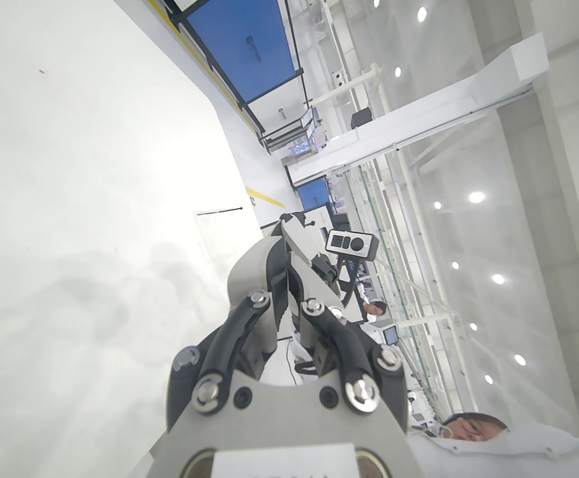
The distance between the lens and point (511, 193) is 2.58 m.
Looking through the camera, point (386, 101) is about 4.20 m away.
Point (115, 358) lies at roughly 0.17 m from the camera.
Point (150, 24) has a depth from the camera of 1.27 m.
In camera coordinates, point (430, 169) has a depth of 3.83 m.
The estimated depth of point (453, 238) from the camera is 3.73 m.
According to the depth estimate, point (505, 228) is 2.78 m from the camera.
